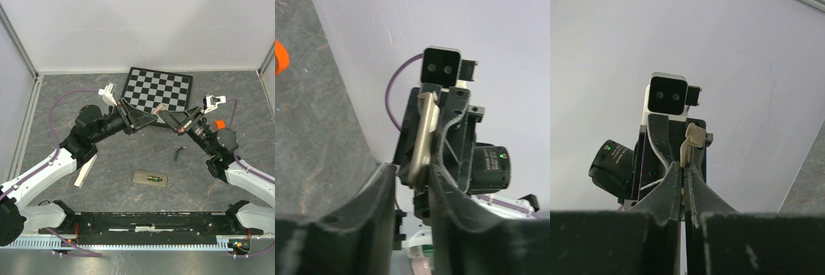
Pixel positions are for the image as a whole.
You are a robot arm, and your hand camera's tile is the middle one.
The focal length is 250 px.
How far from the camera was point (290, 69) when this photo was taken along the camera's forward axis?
522 millimetres

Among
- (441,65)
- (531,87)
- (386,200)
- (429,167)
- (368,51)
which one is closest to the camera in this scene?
(386,200)

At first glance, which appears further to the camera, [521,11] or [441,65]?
[521,11]

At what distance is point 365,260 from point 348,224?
0.039ft

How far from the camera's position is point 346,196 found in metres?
0.604

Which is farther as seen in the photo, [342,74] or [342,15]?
[342,74]

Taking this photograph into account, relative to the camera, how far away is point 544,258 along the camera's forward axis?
3.0 cm

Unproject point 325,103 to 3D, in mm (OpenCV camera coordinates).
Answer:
(-214, -84, 612)

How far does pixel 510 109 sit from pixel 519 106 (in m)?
0.025

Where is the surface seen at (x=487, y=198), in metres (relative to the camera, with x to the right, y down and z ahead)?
(0.123, 0.099, 0.405)

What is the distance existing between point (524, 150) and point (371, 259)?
0.743 meters

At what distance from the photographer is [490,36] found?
0.636 metres

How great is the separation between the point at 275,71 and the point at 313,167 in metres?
0.200

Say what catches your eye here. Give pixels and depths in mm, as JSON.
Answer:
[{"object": "thin cream plate", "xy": [422, 137], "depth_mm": 143}]

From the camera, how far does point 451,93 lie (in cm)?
23.9

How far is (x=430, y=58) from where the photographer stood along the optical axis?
10.59 inches

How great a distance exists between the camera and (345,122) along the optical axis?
2.217 ft

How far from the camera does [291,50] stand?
0.538m
